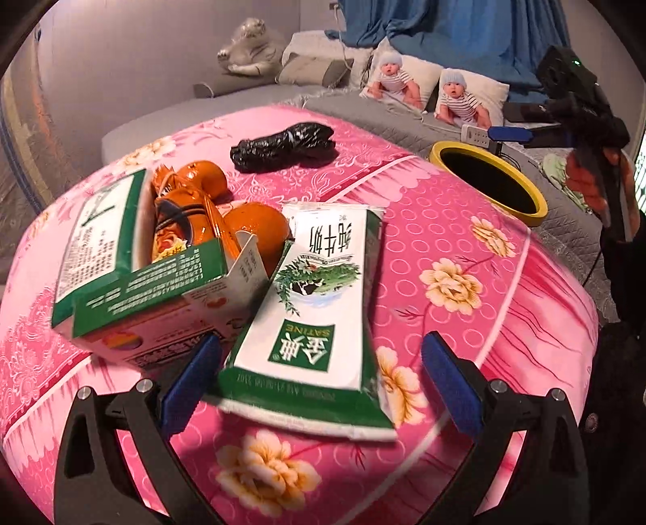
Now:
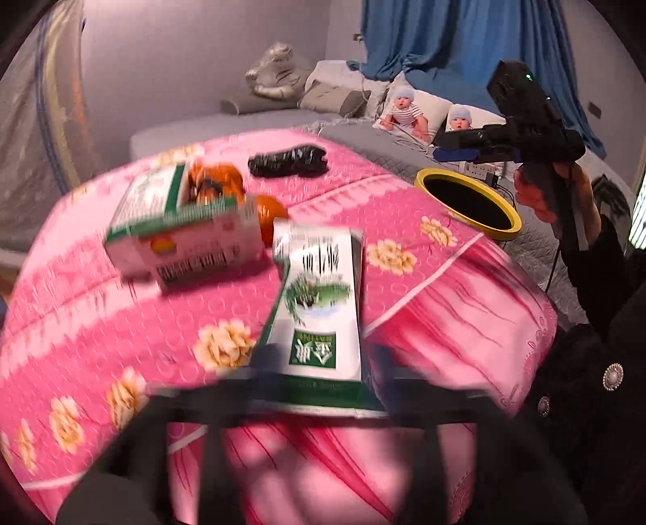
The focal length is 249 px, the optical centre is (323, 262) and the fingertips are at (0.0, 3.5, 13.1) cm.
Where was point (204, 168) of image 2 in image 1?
[171, 174]
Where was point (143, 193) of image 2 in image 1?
[90, 231]
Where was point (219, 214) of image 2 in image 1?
[195, 289]
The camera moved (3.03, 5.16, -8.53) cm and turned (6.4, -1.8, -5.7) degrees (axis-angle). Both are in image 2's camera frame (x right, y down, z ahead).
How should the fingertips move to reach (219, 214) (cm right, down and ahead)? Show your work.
In image 1: (195, 289)
Lens distortion: noticeable, but triangulation still works here
Corrected for the turn = (195, 289) rotated by (-6.4, 1.8, 5.7) degrees = (199, 304)
Disparity in y = 304 - 214 = 90 px
Pixels from centre = 304 - 262 = 42 px
Depth = (focal length · move down - pixels from centre · move ahead) / disparity = (249 · 5.16 - 42 · (-8.53)) / 90 = (1284.84 - (-358.26)) / 90 = 1643.1 / 90 = 18.3 cm
Right of the camera ≈ -8.3 cm
Down from the camera ≈ -3.8 cm
From the fingertips = (right, down, depth) - fingertips = (-8.3, -3.8, 18.3) - (0.0, 3.5, 13.1) = (-8.3, -7.3, 5.2) cm
Is that point where the fingertips would close? no
